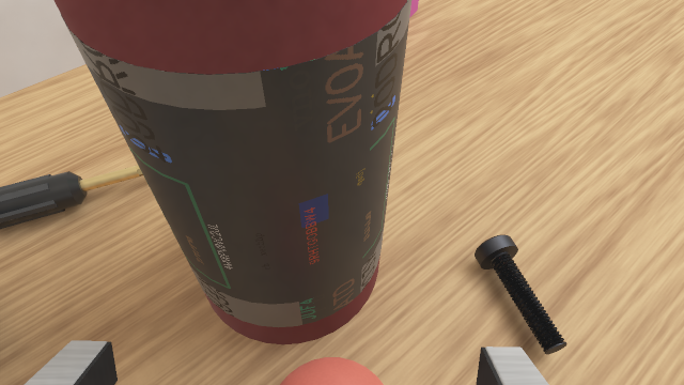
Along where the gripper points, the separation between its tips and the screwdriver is 78 millimeters.
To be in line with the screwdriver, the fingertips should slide 105 millimeters to the left.
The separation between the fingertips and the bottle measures 62 millimeters.
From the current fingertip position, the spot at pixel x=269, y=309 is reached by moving 10 millimeters to the left, 2 millimeters up and 22 millimeters forward.
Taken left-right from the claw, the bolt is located 74 millimeters to the right.
